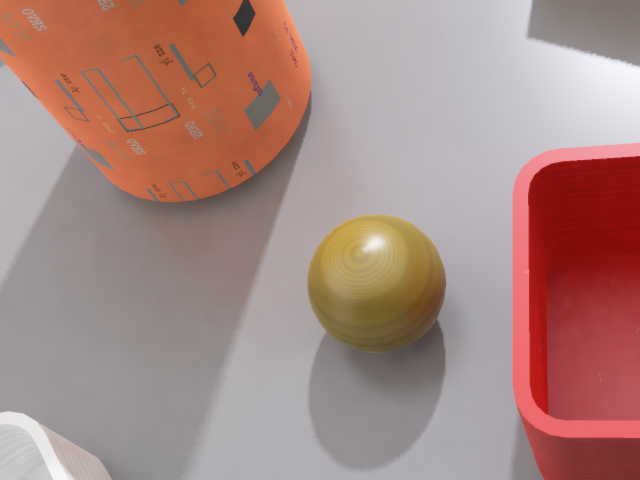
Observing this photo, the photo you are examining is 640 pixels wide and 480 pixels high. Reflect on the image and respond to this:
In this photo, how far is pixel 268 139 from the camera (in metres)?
0.338

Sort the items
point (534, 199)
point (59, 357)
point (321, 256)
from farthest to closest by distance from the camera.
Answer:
point (59, 357) > point (321, 256) > point (534, 199)

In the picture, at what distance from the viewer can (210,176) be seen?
336mm

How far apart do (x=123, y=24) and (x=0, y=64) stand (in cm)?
15.8

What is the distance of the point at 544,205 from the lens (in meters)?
0.274

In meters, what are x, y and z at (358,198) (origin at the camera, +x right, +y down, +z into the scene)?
(0.012, -0.013, 0.337)

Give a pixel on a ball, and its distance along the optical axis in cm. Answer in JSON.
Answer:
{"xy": [376, 283], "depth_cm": 27.8}

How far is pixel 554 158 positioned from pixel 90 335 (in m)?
0.165

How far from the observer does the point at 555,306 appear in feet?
0.979

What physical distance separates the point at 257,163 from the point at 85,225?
68 millimetres

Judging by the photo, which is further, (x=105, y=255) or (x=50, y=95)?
(x=105, y=255)

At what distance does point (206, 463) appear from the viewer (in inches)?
12.17

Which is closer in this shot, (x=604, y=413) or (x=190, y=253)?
(x=604, y=413)

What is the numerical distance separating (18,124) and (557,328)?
21.7 centimetres

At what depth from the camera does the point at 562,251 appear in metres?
0.301

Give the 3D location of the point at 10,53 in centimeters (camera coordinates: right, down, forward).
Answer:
(-8.5, -5.1, 28.6)

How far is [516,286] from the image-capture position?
0.808 feet

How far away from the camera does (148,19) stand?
27.4 centimetres
